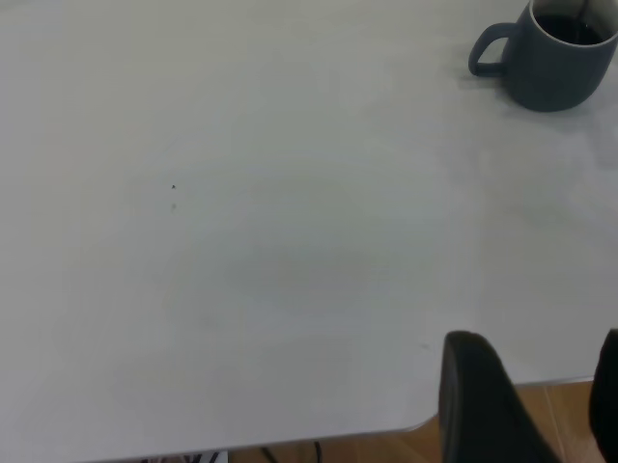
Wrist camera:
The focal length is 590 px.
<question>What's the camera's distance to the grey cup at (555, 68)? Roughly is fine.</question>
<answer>52cm</answer>
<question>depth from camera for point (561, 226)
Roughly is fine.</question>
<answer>52cm</answer>
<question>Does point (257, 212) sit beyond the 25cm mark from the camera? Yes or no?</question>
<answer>Yes</answer>
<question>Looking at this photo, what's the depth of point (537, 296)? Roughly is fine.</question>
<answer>49cm</answer>
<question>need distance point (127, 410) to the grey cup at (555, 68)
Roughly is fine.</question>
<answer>46cm</answer>
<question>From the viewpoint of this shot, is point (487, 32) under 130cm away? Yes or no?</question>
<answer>Yes</answer>
